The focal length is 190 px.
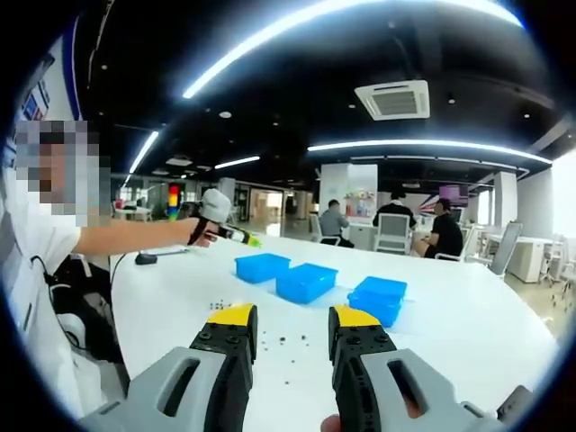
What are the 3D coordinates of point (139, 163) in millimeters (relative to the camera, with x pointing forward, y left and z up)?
(4634, 5099, 1813)

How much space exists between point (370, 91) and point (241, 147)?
11.335 ft

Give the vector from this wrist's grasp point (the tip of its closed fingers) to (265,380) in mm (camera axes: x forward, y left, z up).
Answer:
(63, 49, -171)

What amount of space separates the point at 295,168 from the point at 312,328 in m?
4.741

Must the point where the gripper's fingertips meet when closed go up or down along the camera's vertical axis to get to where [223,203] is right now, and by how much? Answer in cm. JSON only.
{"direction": "up", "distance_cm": 9.0}

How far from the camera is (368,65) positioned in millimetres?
1516

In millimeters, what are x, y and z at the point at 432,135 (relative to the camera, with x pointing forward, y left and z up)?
(2672, -2700, 1584)

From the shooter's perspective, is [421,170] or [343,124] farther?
[421,170]

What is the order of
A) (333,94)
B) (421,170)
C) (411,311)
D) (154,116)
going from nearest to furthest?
(411,311) < (333,94) < (154,116) < (421,170)

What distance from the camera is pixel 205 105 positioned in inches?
102.76

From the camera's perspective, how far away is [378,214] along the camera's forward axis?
8.203 feet

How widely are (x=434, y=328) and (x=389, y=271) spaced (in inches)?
16.75

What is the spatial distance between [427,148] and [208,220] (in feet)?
16.129

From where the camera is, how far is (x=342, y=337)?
0.240ft

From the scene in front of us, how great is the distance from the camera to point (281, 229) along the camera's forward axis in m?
4.674

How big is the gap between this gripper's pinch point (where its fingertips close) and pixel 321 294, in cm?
40.6

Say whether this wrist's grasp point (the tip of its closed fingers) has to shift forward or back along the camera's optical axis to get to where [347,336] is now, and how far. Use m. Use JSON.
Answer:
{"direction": "back", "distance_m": 0.055}

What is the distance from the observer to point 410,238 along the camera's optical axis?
2261mm

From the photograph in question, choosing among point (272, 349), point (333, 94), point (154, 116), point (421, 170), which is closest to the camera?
point (272, 349)

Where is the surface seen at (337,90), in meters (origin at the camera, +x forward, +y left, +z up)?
(2.142, -0.618, 1.750)

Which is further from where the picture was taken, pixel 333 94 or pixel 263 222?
pixel 263 222

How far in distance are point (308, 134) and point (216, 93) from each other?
202.6 cm

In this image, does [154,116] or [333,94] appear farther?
[154,116]

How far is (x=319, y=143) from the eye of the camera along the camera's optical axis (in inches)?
159.42

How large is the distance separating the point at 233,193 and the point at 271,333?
4.768 meters

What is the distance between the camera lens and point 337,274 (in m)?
0.665

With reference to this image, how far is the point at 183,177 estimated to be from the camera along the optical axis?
199.30 inches
